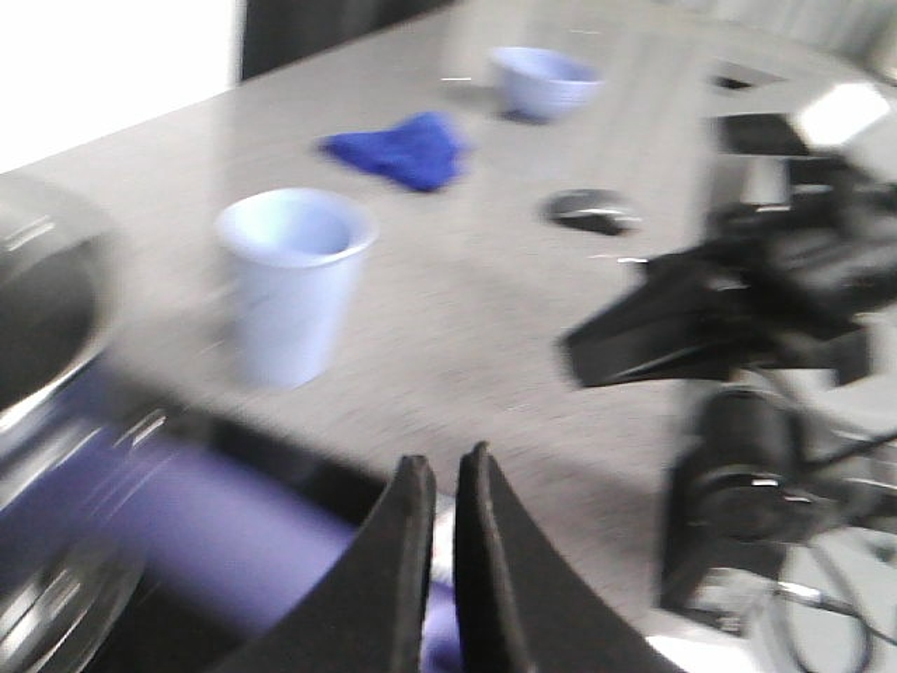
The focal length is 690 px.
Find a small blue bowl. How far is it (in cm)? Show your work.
Pixel: (543, 83)
Edge pixels: (499, 84), (599, 84)
Size in the image = 599 - 499 = 100 px
Physical size ≈ 14.3 cm
Distance = focal length · physical size / size in the image = 690 · 14.3 / 100 = 98.7 cm
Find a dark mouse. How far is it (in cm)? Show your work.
Pixel: (603, 211)
Edge pixels: (549, 201), (640, 219)
Size in the image = √((640 - 549)² + (219 - 201)²) = 93 px
Physical size ≈ 10.0 cm
Distance = focal length · physical size / size in the image = 690 · 10.0 / 93 = 74.2 cm
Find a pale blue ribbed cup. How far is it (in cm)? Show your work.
Pixel: (297, 244)
Edge pixels: (289, 187), (319, 374)
Size in the image = √((319 - 289)² + (374 - 187)²) = 189 px
Physical size ≈ 12.5 cm
Distance = focal length · physical size / size in the image = 690 · 12.5 / 189 = 45.6 cm
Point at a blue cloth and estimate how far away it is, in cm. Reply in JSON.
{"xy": [415, 153], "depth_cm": 76.1}
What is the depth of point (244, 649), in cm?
6.2
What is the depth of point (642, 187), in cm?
89.3
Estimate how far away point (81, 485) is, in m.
0.241
